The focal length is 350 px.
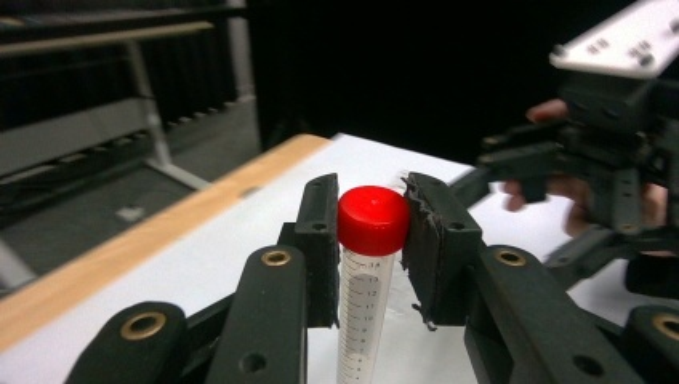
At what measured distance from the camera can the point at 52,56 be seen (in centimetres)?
158.6

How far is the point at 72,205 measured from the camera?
1.57m

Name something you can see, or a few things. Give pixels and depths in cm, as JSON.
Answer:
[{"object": "tube", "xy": [364, 301], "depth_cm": 10.9}, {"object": "red cap", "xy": [372, 220], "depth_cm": 9.2}]

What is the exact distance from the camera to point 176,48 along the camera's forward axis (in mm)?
2129

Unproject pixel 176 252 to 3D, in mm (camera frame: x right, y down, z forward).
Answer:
(-197, 72, 420)

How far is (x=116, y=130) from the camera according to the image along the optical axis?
1601mm

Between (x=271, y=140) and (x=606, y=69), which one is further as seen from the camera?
(x=271, y=140)

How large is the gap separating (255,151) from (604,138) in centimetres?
195.9

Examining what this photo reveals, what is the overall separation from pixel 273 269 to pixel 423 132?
1.17 metres

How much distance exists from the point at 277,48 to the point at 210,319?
148.8 centimetres

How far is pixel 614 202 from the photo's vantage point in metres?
0.18

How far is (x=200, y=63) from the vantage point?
229.9cm

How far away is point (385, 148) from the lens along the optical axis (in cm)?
67.1

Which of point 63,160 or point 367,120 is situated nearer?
point 367,120

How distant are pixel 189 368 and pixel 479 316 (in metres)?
0.06

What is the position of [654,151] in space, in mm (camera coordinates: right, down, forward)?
(179, -24, 196)

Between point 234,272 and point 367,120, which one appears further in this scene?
point 367,120

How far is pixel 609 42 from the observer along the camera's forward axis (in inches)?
7.74
